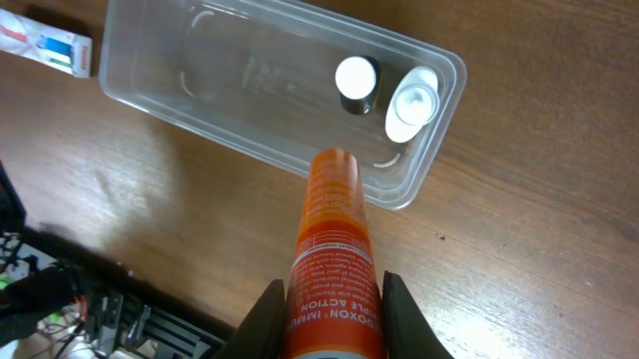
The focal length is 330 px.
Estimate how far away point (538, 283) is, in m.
0.352
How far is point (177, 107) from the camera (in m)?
0.411
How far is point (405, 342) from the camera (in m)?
0.061
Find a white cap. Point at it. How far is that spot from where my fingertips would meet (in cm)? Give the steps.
Where the fingertips would meet: at (315, 297), depth ≈ 9.5 cm
White cap: at (355, 75), depth ≈ 24.5 cm
Forward = object depth − fingertip depth = 24.5 − 9.5 = 15.0 cm
Right of the fingertips ≈ 3.0 cm
Down from the fingertips ≈ -11.3 cm
Distance = √(forward² + right² + down²) = √(15.0² + 3.0² + (-11.3)²) = 19.0 cm
